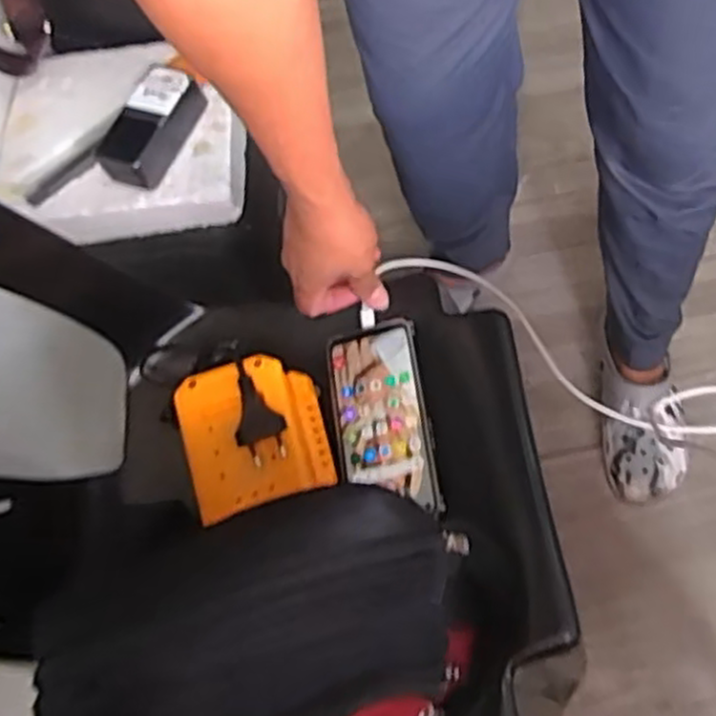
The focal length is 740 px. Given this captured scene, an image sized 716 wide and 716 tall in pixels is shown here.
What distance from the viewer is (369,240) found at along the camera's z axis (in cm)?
59.8

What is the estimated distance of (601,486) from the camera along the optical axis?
97.8 centimetres

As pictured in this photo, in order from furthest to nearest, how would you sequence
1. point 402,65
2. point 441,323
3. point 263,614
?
point 441,323, point 402,65, point 263,614

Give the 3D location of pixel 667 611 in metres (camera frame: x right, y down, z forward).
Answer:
(0.377, 0.298, 0.893)

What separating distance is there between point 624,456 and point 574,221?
391mm

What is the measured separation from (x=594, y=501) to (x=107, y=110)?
766 millimetres

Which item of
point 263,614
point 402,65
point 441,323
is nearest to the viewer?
point 263,614

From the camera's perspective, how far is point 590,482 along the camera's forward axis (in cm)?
98.9

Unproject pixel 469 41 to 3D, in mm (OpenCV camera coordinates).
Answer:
(94, -269, 587)

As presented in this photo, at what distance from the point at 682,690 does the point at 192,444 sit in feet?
2.182

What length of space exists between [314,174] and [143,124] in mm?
362

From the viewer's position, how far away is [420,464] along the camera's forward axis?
620mm

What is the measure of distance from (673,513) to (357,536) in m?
0.706

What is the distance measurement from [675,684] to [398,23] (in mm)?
804

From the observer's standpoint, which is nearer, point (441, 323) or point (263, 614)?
point (263, 614)

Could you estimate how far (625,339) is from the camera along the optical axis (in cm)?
89.7

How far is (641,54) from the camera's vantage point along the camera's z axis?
52.6 centimetres

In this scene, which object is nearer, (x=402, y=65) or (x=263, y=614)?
(x=263, y=614)

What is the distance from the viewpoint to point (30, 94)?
91.2cm

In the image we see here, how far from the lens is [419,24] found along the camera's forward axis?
560mm

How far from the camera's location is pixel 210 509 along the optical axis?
0.587 metres

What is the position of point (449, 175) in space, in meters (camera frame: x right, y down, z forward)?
(0.096, -0.189, 0.734)
